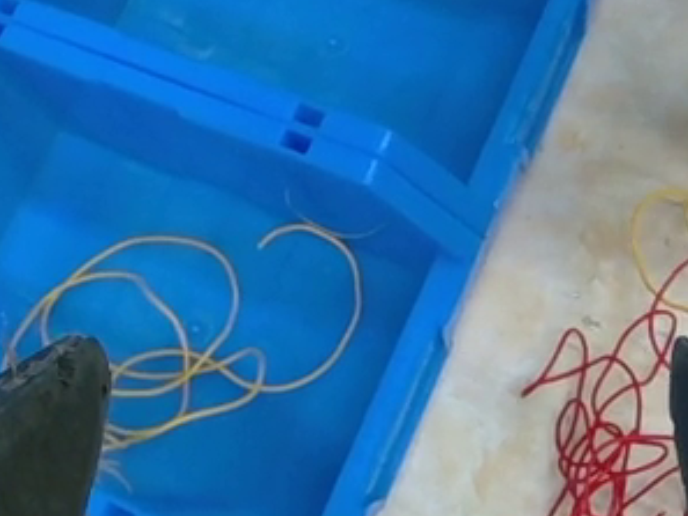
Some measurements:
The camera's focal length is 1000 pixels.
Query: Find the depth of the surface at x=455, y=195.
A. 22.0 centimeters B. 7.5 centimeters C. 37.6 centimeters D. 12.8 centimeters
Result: C
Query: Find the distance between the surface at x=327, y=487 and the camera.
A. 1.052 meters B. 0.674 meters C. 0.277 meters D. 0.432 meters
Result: D
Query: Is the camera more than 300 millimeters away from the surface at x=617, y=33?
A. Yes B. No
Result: A
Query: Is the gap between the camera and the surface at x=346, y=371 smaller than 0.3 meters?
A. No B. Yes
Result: A
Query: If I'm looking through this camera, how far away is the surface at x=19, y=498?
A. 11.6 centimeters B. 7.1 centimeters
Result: A
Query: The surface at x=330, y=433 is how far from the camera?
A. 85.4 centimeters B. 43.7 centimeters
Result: B
